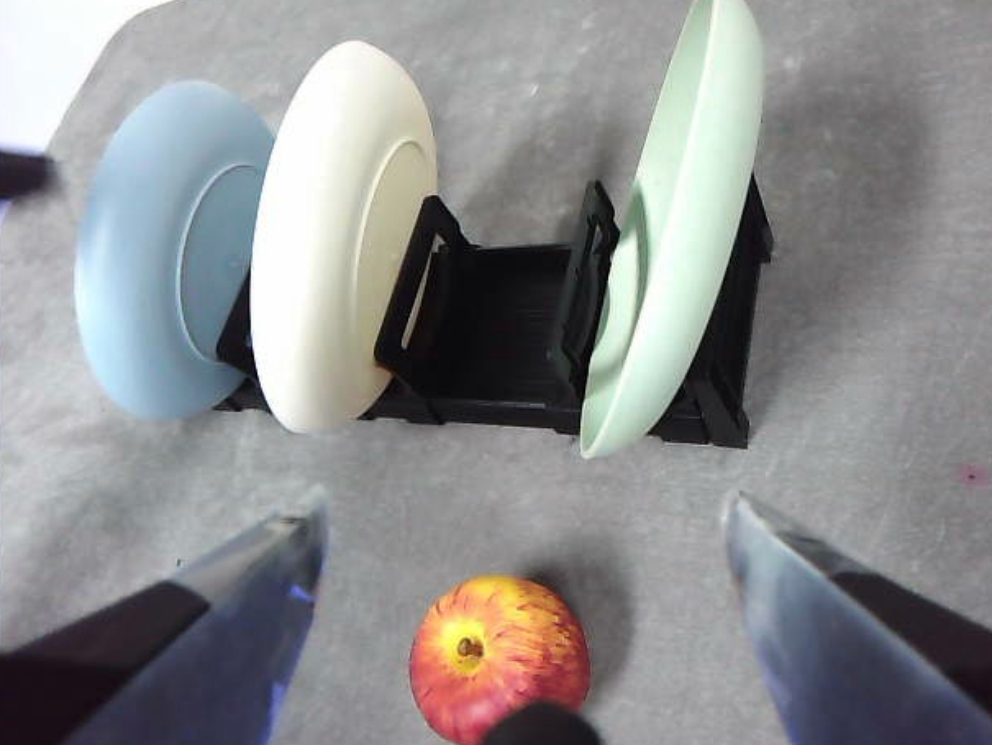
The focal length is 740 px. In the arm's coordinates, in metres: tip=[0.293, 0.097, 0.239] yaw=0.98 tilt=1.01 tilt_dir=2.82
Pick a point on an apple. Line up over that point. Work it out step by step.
Apple: pixel (500, 644)
Going straight down, the gripper lands at: (737, 710)
Gap right in the picture ≈ -0.080 m
Gap up in the picture ≈ 0.019 m
Picture right, in the arm's axes = (cos(yaw), sin(yaw)) = (cos(0.98), sin(0.98)) = (0.557, 0.830)
Picture up, in the arm's axes = (-sin(yaw), cos(yaw)) = (-0.830, 0.557)
Move = gap right * picture right + gap up * picture up = -0.080 * (0.557, 0.830) + 0.019 * (-0.830, 0.557) = (-0.060, -0.056) m
Goal = tip + move = (0.293, 0.097) + (-0.060, -0.056) = (0.233, 0.041) m
Distance to move = sqrt((-0.060)^2 + (-0.056)^2) = 0.082 m
Lined up already (within 0.02 m)? 0.082 >= 0.02, so no
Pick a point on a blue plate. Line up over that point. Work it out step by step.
Blue plate: pixel (172, 207)
Going straight down, the gripper lands at: (737, 710)
Gap right in the picture ≈ -0.230 m
Gap up in the picture ≈ 0.231 m
Picture right, in the arm's axes = (cos(yaw), sin(yaw)) = (cos(0.98), sin(0.98)) = (0.557, 0.830)
Picture up, in the arm's axes = (-sin(yaw), cos(yaw)) = (-0.830, 0.557)
Move = gap right * picture right + gap up * picture up = -0.230 * (0.557, 0.830) + 0.231 * (-0.830, 0.557) = (-0.320, -0.062) m
Goal = tip + move = (0.293, 0.097) + (-0.320, -0.062) = (-0.027, 0.035) m
Distance to move = sqrt((-0.320)^2 + (-0.062)^2) = 0.326 m
Lined up already (within 0.02 m)? 0.326 >= 0.02, so no
